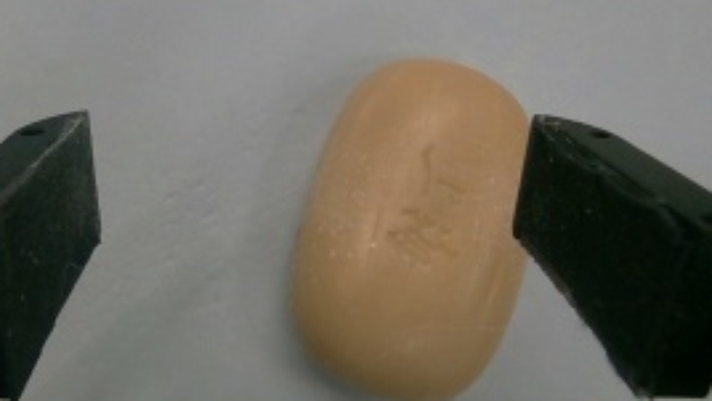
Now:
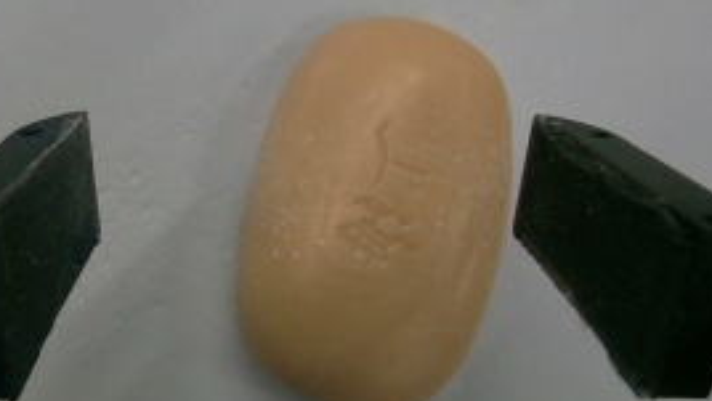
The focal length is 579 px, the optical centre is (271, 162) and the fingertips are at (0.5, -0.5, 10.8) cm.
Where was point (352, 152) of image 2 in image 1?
[401, 170]
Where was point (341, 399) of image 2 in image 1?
[386, 388]
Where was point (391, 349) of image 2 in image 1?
[432, 342]
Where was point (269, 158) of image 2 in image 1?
[327, 172]
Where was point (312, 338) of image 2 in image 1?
[362, 330]
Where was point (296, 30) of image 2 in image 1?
[346, 66]
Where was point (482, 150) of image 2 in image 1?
[512, 174]
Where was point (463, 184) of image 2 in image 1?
[496, 203]
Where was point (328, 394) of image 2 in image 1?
[374, 382]
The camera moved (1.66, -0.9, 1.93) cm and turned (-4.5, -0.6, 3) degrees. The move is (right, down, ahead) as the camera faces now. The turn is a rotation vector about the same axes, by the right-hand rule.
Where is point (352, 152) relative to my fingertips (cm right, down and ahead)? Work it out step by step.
Match in image 1: (401, 170)
Lens distortion: small
Without the rotation = (401, 170) rotated by (4.5, 0.6, -3) degrees = (407, 117)
Shift in x = 407 - 352 = 55 px
Pixels from centre = 407 - 271 = 136 px
Depth = (focal length × move right - pixels from centre × move ahead) / shift = (579 × 1.66 - 136 × 1.93) / 55 = (961.14 - 262.48) / 55 = 698.66 / 55 = 12.7 cm
Right of the camera = (x - centre x) × depth / focal length = (352 - 271) × 12.7 / 579 = 1.8 cm
Down from the camera = (y - centre y) × depth / focal length = (152 - 162) × 12.7 / 579 = -0.2 cm
From the fingertips = (right, down, depth) - fingertips = (1.8, -0.2, 12.7) - (0.5, -0.5, 10.8) = (1.3, 0.3, 1.9) cm
Would the fingertips close on that exact spot? no
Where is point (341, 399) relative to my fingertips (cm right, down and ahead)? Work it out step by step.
Match in image 1: (386, 388)
Lens distortion: small
Without the rotation = (386, 388) rotated by (4.5, 0.6, -3) degrees = (399, 331)
Shift in y = 331 - 399 = -68 px
Pixels from centre = 331 - 162 = 169 px
Depth = (focal length × move down - pixels from centre × move ahead) / shift = (579 × (-0.9) - 169 × 1.93) / (-68) = (-521.1 - 326.17) / (-68) = -847.27 / (-68) = 12.5 cm
Right of the camera = (x - centre x) × depth / focal length = (341 - 271) × 12.5 / 579 = 1.5 cm
Down from the camera = (y - centre y) × depth / focal length = (399 - 162) × 12.5 / 579 = 5.1 cm
From the fingertips = (right, down, depth) - fingertips = (1.5, 5.1, 12.5) - (0.5, -0.5, 10.8) = (1.0, 5.6, 1.7) cm
Would the fingertips close on that exact spot? no
